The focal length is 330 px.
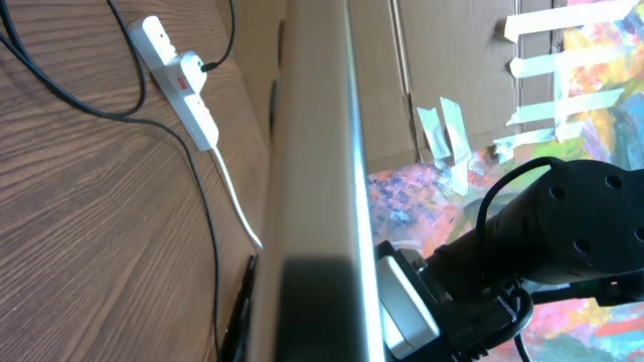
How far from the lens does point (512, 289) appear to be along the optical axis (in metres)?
0.21

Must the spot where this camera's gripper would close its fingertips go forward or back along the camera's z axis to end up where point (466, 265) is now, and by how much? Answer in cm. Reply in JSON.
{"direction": "forward", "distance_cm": 12.5}

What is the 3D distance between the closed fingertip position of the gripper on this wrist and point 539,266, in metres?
0.14

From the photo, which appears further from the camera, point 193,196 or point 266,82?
point 266,82

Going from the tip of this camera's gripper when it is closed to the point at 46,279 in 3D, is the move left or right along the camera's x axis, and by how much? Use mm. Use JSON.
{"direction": "left", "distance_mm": 209}

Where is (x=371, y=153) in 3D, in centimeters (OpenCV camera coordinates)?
(15.0, -8.7, 100.9)

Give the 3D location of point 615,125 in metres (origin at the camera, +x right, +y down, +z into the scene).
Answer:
(0.898, -0.174, 0.993)

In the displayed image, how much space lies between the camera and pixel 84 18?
0.35 meters

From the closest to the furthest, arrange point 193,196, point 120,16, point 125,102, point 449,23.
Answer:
point 125,102 → point 120,16 → point 193,196 → point 449,23

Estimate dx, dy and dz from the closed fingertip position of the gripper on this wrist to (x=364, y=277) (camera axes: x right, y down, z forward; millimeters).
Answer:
(7, -20, -47)

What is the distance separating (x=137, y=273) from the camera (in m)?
0.34

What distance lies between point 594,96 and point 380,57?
0.65 metres

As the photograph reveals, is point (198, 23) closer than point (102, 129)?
No

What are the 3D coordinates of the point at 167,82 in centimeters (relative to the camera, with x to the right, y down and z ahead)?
(-21.9, -13.9, 45.9)

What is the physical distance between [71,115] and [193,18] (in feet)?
1.43

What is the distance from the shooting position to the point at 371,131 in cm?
97.8

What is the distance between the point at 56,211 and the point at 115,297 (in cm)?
9.5

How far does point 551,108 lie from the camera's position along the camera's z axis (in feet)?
3.17

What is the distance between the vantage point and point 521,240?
0.18 m

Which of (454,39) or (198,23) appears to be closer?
(198,23)

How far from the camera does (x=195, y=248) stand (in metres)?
0.46

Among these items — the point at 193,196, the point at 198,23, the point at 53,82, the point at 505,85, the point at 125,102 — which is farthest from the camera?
the point at 505,85

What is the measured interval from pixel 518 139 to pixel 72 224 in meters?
1.11

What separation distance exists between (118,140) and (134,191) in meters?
0.06

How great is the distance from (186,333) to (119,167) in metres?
0.21

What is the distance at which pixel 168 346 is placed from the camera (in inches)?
14.17

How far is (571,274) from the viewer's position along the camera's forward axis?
0.17m
